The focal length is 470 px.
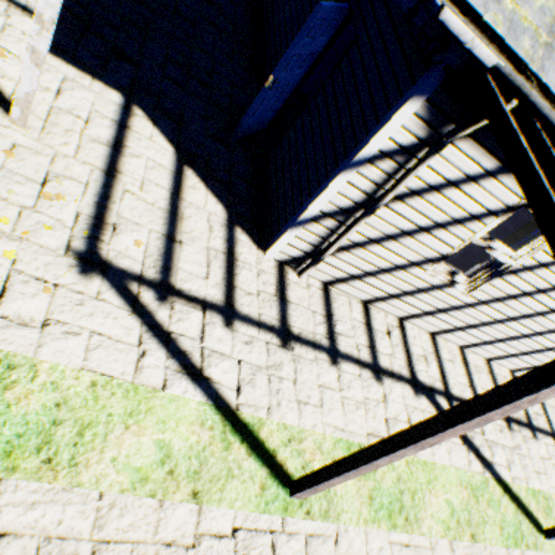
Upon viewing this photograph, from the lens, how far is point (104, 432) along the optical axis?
380cm

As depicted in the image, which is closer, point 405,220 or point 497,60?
point 497,60

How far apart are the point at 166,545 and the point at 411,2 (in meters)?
5.14

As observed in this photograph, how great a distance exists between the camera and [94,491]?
3467mm

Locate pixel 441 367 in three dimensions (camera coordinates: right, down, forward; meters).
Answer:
(2.70, 1.52, 7.58)

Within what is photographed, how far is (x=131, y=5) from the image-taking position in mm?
8181

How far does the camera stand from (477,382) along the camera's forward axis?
26.4ft

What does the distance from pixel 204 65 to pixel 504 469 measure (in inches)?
324

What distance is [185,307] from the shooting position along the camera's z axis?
5.12 meters

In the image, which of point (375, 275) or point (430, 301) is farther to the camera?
point (430, 301)

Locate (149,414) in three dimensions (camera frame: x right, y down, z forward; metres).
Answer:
(-1.16, 1.26, 4.12)

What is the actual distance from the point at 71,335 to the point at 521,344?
7.57 m

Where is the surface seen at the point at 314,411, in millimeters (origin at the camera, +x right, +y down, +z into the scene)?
(440, 1598, 5340)

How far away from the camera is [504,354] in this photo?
8.61m

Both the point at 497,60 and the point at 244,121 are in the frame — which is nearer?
the point at 497,60

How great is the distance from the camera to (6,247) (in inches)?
170

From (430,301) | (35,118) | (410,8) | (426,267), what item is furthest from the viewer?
(430,301)

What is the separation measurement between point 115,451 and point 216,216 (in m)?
3.47

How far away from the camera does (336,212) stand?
235 inches

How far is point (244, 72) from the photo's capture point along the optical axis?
931 cm

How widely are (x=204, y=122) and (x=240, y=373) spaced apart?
4.22m

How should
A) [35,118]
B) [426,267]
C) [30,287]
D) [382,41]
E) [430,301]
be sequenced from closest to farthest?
[30,287]
[35,118]
[382,41]
[426,267]
[430,301]

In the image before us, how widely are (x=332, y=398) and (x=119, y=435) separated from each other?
2.71 meters
